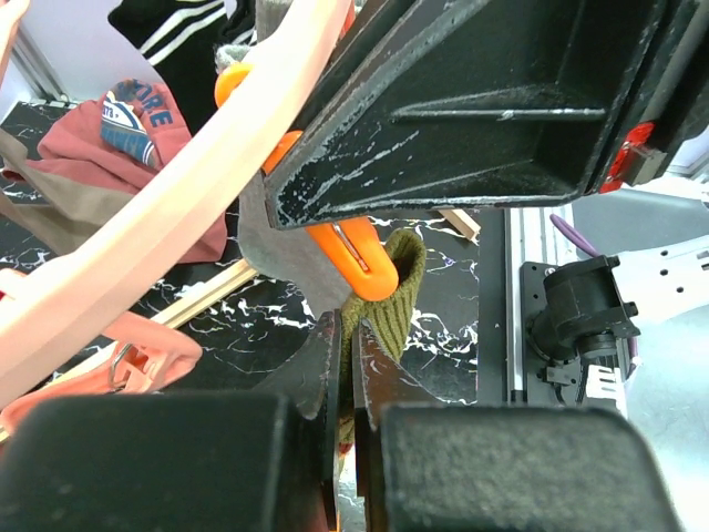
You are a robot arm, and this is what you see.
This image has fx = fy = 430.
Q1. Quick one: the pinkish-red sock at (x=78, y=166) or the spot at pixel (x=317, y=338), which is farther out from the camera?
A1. the pinkish-red sock at (x=78, y=166)

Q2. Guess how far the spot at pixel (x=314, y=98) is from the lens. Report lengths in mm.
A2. around 101 millimetres

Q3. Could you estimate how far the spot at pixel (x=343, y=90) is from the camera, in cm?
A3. around 9.1 centimetres

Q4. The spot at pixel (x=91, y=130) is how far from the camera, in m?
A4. around 0.577 metres

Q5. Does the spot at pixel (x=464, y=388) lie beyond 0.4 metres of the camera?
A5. yes

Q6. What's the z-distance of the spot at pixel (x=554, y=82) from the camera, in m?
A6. around 0.102 metres

